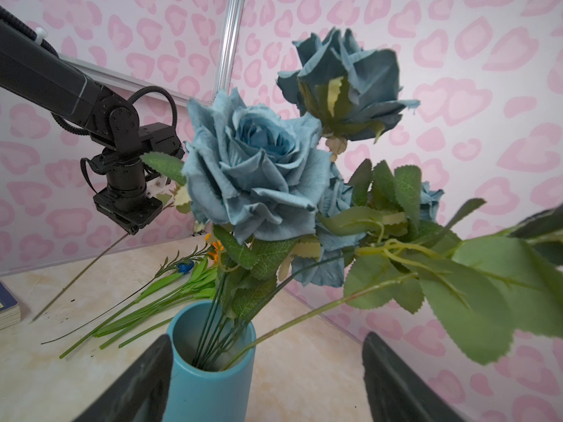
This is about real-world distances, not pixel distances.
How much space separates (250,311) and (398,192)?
0.134 m

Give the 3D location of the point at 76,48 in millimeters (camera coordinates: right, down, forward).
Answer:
(-426, -316, 464)

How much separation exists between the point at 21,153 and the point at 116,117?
34.3 centimetres

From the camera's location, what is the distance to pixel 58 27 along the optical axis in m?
0.435

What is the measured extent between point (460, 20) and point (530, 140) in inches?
9.14

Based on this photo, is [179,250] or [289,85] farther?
[179,250]

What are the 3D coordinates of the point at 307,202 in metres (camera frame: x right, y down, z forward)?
(0.013, -0.004, 0.121)

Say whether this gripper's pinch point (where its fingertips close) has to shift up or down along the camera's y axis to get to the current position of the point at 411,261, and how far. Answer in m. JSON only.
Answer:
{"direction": "up", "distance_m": 0.026}

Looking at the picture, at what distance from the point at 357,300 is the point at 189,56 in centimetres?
73.8

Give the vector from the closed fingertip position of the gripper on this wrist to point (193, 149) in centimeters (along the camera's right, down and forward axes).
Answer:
(-3.8, -8.0, 2.4)

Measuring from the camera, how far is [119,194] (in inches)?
14.89

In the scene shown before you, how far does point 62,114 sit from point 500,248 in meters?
0.396

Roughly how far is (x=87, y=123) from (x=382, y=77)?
0.332 metres

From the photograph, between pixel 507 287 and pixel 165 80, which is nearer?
pixel 507 287

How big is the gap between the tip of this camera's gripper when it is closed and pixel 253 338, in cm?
11.0

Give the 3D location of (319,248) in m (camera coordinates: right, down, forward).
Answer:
(0.027, 0.026, 0.175)

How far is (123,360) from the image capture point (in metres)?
0.351

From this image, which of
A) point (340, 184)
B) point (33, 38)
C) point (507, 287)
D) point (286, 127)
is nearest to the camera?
point (507, 287)

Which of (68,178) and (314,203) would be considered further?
(68,178)

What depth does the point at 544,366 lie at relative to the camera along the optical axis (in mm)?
413

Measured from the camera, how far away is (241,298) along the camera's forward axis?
18.6 centimetres

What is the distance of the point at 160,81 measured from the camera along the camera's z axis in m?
0.613

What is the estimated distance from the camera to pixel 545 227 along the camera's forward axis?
0.356 feet

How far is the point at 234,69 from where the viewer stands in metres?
0.733

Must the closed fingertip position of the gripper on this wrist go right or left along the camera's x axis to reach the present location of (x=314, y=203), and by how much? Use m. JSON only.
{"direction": "right", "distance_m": 0.024}

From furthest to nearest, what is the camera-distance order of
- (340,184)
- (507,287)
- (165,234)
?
1. (165,234)
2. (340,184)
3. (507,287)

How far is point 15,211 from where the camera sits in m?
0.468
